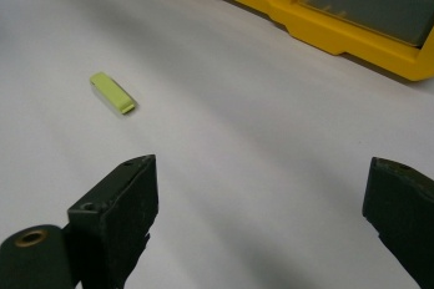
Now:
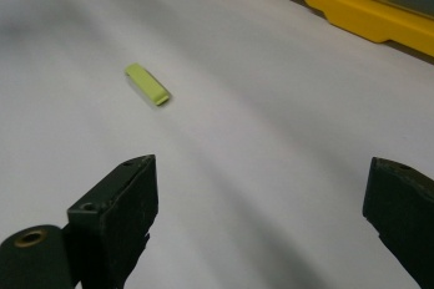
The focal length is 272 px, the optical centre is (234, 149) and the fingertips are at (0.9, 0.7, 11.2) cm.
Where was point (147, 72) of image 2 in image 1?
[113, 81]
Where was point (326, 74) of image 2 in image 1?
[288, 83]
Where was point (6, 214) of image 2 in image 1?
out of view
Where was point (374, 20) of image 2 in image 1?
[331, 34]
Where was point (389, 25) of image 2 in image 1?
[344, 39]
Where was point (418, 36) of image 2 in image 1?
[369, 49]
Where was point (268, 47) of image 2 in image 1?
[234, 58]
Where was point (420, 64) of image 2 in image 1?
[373, 74]
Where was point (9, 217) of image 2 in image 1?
out of view
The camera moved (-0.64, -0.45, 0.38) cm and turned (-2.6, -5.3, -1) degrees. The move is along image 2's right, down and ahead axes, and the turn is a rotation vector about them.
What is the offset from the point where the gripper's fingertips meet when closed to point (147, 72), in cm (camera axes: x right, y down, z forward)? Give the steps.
Same point in image 1: (113, 81)
Lens distortion: small
Corrected for the turn = (113, 81) rotated by (2.6, 5.3, 1) degrees = (142, 69)
Shift in x = 142 - 147 = -5 px, too small to triangulate
Depth by eye ≈ 23.7 cm
Right of the camera = (x - centre x) * depth / focal length = (147 - 234) * 23.7 / 272 = -7.6 cm
Down from the camera = (y - centre y) * depth / focal length = (72 - 149) * 23.7 / 272 = -6.7 cm
Offset = (right, down, depth) - fingertips = (-7.6, -6.7, 23.7) - (0.9, 0.7, 11.2) = (-8.5, -7.4, 12.5) cm
Between the fingers? no
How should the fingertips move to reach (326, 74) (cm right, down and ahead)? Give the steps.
Same point in image 1: (288, 83)
Lens distortion: small
Corrected for the turn = (288, 83) rotated by (2.6, 5.3, 1) degrees = (317, 69)
Shift in x = 317 - 326 = -9 px, too small to triangulate
Depth by eye ≈ 21.7 cm
Right of the camera = (x - centre x) * depth / focal length = (326 - 234) * 21.7 / 272 = 7.3 cm
Down from the camera = (y - centre y) * depth / focal length = (74 - 149) * 21.7 / 272 = -6.0 cm
Offset = (right, down, depth) - fingertips = (7.3, -6.0, 21.7) - (0.9, 0.7, 11.2) = (6.4, -6.7, 10.5) cm
Between the fingers? no
